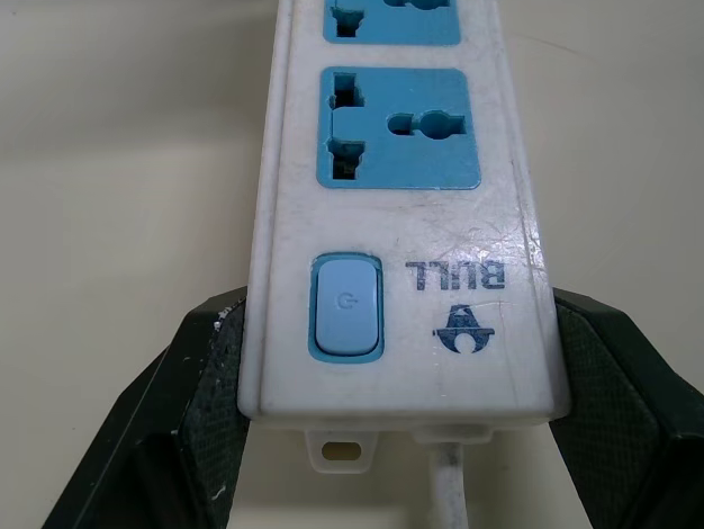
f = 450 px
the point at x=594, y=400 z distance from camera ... 7.0 centimetres.
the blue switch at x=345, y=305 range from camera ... 7.8 centimetres.
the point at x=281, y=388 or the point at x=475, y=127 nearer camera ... The point at x=281, y=388.
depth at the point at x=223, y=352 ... 7.1 centimetres.
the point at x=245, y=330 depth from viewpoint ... 7.8 centimetres.
